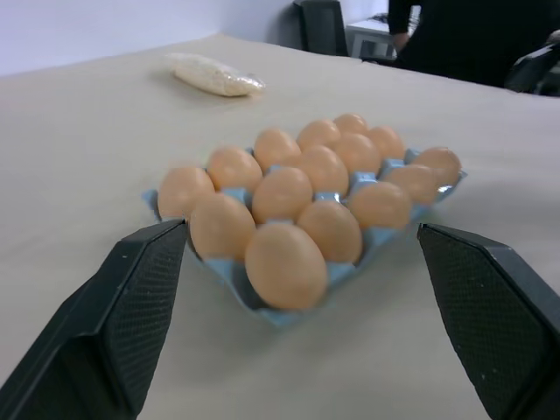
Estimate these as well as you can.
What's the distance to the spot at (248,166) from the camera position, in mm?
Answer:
About 257 mm.
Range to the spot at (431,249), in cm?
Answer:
About 9.8 cm.
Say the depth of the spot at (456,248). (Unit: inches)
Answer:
About 3.3 in.
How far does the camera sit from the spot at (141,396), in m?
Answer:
About 0.070 m.
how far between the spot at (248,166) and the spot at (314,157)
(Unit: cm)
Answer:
About 5.0 cm.
